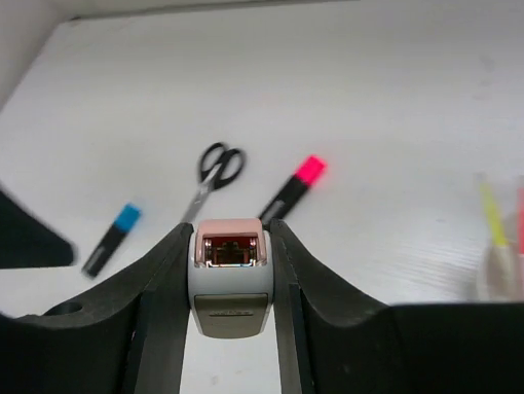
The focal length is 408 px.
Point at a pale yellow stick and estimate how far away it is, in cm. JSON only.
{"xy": [492, 217], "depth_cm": 29.1}
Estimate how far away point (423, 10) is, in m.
0.537
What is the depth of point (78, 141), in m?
0.669
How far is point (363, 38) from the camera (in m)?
0.552
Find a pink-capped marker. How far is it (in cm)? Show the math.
Pixel: (294, 186)
Edge pixels: (267, 223), (320, 159)
Span in pixels = √((320 − 267)² + (223 − 159)²) = 83 px
Real span ≈ 9.7 cm
Depth = focal length × real span ÷ span in pixels = 408 × 9.7 ÷ 83 = 47.7 cm
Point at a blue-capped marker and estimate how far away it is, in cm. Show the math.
Pixel: (113, 237)
Edge pixels: (87, 275), (135, 206)
Span in pixels = √((135 − 87)² + (275 − 206)²) = 84 px
Real span ≈ 10.5 cm
Depth = focal length × real span ÷ span in pixels = 408 × 10.5 ÷ 84 = 51.0 cm
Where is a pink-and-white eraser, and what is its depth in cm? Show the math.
Pixel: (230, 277)
Edge pixels: (187, 278), (272, 278)
Span in pixels = 272 − 187 = 85 px
Real span ≈ 1.9 cm
Depth = focal length × real span ÷ span in pixels = 408 × 1.9 ÷ 85 = 9.1 cm
